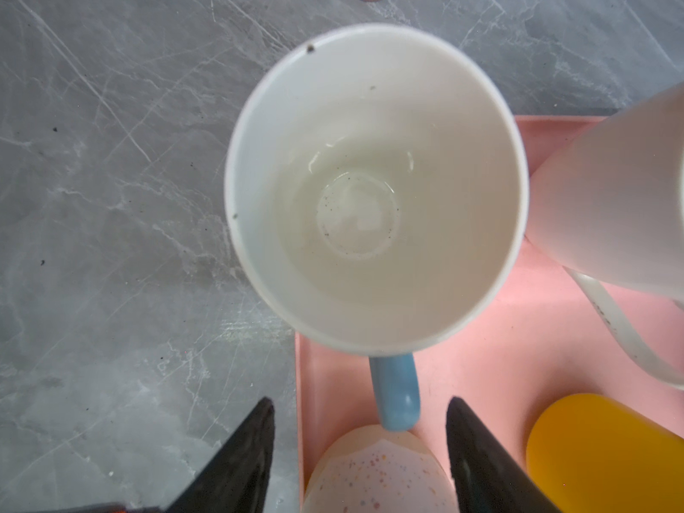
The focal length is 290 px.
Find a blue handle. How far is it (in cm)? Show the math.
Pixel: (396, 390)
Edge pixels: (375, 395), (419, 389)
Apparent size = √((419 − 375)² + (395 − 389)²) = 44 px
Real size ≈ 1.4 cm
Depth = focal length × real size ÷ apparent size = 290 × 1.4 ÷ 44 = 9.2 cm
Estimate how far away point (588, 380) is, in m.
0.20
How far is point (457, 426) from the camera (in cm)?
8.5
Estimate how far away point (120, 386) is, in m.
0.18
